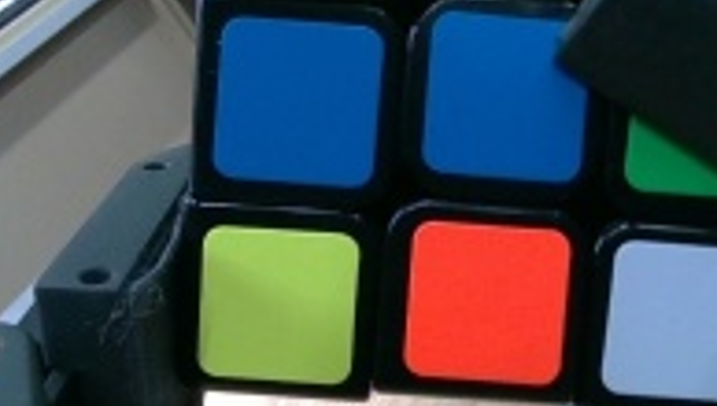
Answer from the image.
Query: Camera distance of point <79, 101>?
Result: 174.3 centimetres
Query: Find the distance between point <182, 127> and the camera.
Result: 194.5 centimetres
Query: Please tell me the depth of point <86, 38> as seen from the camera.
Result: 176.0 centimetres
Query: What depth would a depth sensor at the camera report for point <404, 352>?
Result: 7.7 centimetres
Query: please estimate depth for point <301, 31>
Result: 7.6 centimetres
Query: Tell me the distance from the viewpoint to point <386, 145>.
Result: 7.7 centimetres
